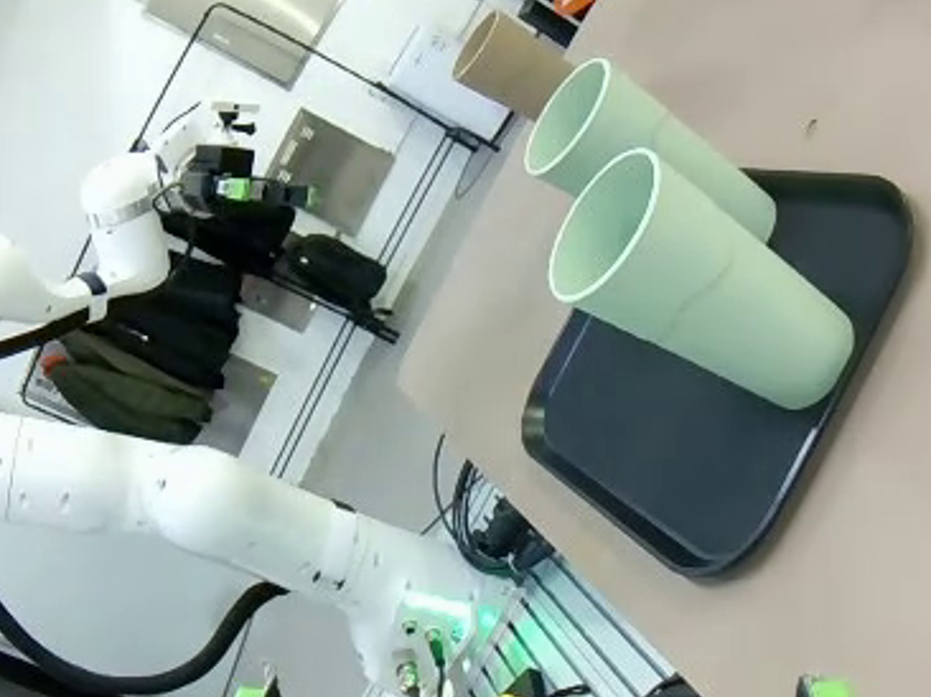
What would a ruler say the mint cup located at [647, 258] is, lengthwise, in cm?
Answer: 17.2cm.
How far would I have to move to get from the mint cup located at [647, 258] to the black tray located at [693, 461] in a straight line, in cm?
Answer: 19.3cm.
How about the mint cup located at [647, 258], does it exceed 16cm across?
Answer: No.
